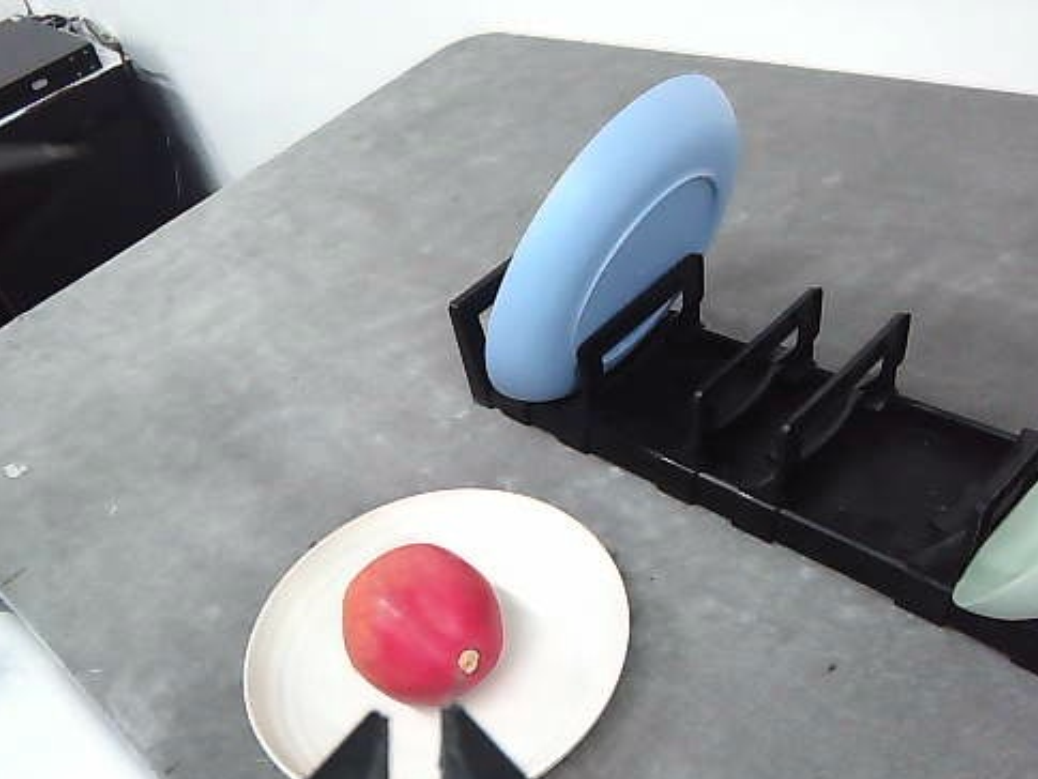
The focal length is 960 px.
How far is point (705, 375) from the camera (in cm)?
59.5
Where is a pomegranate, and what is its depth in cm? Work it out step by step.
Pixel: (420, 611)
Edges: (364, 568), (478, 681)
Span in the image = √((478 − 364)² + (681 − 568)²) = 161 px
Physical span ≈ 7.7 cm
Depth = focal length × physical span / span in the image = 960 × 7.7 / 161 = 45.9 cm
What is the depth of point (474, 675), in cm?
45.2
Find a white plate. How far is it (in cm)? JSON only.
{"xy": [553, 576], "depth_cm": 51.4}
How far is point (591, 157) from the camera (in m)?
0.46
